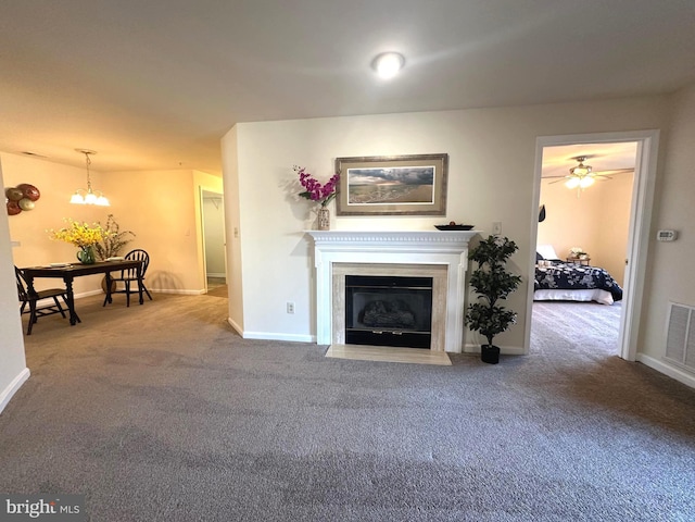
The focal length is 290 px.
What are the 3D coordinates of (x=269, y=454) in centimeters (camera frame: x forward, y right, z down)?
(153, -42, 103)

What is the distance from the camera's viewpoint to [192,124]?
300cm

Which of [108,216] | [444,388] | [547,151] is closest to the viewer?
[444,388]

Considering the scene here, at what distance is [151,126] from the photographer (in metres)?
3.04

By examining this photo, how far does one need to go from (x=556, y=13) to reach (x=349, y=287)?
2.40 meters

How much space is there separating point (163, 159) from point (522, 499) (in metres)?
5.49

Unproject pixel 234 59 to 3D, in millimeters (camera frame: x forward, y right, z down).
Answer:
(1879, -745, -1322)

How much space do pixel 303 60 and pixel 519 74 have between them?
1534 mm

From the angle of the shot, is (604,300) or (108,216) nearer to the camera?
(604,300)

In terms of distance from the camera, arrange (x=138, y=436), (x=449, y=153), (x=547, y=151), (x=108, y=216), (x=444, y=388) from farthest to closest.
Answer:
(x=108, y=216)
(x=547, y=151)
(x=449, y=153)
(x=444, y=388)
(x=138, y=436)

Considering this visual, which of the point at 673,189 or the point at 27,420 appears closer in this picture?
the point at 27,420

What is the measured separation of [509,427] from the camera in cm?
174

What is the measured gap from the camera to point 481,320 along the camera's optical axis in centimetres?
258

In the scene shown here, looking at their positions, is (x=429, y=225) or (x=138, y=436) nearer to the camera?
(x=138, y=436)

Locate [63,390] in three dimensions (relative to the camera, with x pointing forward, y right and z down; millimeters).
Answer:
(2123, -2106, 962)

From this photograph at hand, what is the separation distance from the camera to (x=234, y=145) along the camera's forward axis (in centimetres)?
310

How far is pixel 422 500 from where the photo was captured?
127cm

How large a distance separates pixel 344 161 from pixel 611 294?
483cm

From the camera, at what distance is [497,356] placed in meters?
2.59

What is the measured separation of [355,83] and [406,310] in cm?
210

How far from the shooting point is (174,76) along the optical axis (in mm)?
2072

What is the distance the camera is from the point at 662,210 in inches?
97.3

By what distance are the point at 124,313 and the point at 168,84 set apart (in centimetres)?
338
